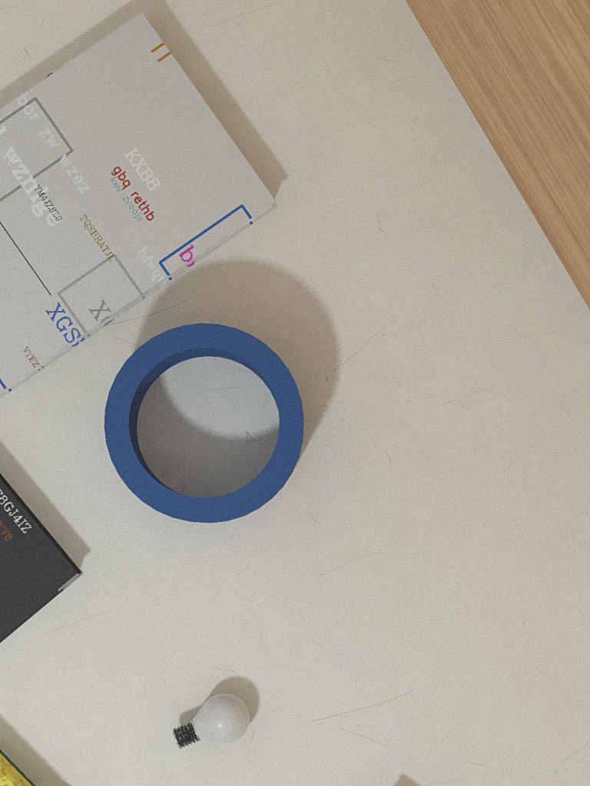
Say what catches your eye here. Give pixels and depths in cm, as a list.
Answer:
- bulb (215, 722): 96.7 cm

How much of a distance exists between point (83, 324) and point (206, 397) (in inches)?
2.98

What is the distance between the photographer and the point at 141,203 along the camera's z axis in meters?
0.993

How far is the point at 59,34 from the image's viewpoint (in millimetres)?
1019

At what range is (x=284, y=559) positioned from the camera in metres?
0.998

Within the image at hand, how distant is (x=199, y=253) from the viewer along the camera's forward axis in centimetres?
99.1

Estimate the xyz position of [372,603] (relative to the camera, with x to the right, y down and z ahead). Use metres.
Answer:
(0.041, 0.111, 0.996)

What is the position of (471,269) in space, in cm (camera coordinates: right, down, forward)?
(9.4, -6.6, 100.9)

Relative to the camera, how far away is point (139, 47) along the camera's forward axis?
99.9 centimetres

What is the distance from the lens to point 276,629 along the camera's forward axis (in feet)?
3.265

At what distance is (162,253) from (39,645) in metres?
0.215

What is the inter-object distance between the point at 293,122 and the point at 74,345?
0.548ft

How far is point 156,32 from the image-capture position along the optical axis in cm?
100.0

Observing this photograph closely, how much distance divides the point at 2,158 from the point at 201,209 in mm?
108

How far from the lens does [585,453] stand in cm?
100.2
